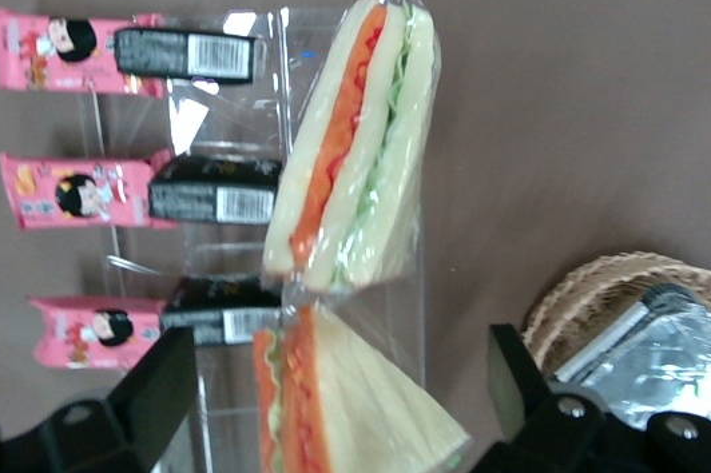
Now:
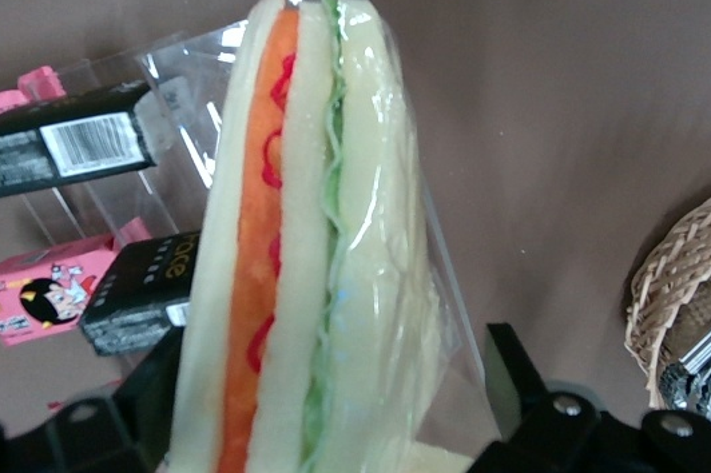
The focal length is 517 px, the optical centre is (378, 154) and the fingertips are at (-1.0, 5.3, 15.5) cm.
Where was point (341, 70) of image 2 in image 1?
[409, 40]
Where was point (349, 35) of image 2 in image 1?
[416, 25]
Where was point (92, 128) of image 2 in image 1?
[223, 46]
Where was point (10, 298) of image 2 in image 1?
[48, 184]
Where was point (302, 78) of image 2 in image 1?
[385, 39]
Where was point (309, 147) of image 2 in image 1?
[384, 71]
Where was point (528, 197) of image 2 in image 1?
[467, 224]
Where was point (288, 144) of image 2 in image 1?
[372, 68]
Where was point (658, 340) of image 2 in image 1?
[540, 358]
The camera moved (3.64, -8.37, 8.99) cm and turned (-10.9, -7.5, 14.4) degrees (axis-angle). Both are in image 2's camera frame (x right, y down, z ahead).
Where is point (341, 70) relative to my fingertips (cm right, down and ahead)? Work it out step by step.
Same point in image 1: (409, 40)
Lens distortion: small
With the camera's turn undone = (409, 40) rotated by (10.9, 7.5, -14.4) degrees = (437, -84)
Shift in y = -84 - 70 = -154 px
Pixels from centre = -84 - 154 = -238 px
Depth = (focal length × move down - pixels from centre × move ahead) / shift = (517 × (-8.37) - (-238) × 8.99) / (-154) = (-4327.29 - (-2139.62)) / (-154) = -2187.67 / (-154) = 14.2 cm
Right of the camera = (x - centre x) × depth / focal length = (341 - 378) × 14.2 / 517 = -1.0 cm
Down from the camera = (y - centre y) × depth / focal length = (70 - 154) × 14.2 / 517 = -2.3 cm
Offset = (right, down, depth) - fingertips = (-1.0, -2.3, 14.2) - (-1.0, 5.3, 15.5) = (0.0, -7.6, -1.3) cm
Between the fingers? no
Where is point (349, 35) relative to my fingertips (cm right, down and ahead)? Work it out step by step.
Same point in image 1: (416, 25)
Lens distortion: small
With the camera's turn undone = (416, 25) rotated by (10.9, 7.5, -14.4) degrees = (440, -103)
Shift in y = -103 - 35 = -138 px
Pixels from centre = -103 - 154 = -257 px
Depth = (focal length × move down - pixels from centre × move ahead) / shift = (517 × (-8.37) - (-257) × 8.99) / (-138) = (-4327.29 - (-2310.43)) / (-138) = -2016.86 / (-138) = 14.6 cm
Right of the camera = (x - centre x) × depth / focal length = (349 - 378) × 14.6 / 517 = -0.8 cm
Down from the camera = (y - centre y) × depth / focal length = (35 - 154) × 14.6 / 517 = -3.4 cm
Offset = (right, down, depth) - fingertips = (-0.8, -3.4, 14.6) - (-1.0, 5.3, 15.5) = (0.2, -8.7, -0.9) cm
Between the fingers? no
